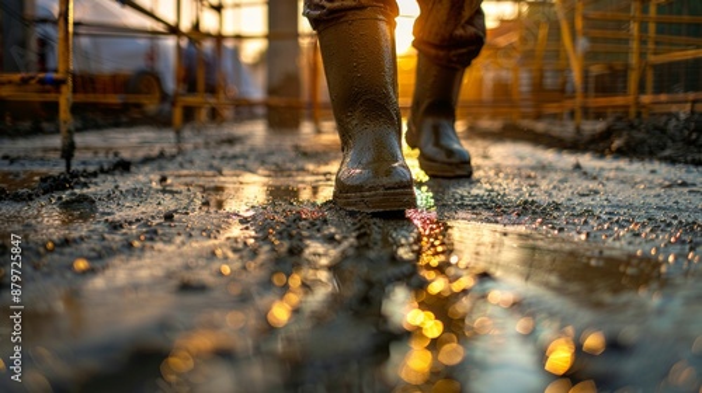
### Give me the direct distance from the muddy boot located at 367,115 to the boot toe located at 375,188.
0.15 meters

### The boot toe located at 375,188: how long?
0.11 meters

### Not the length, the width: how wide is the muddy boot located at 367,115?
0.09 meters

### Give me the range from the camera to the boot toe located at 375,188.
1.39 meters

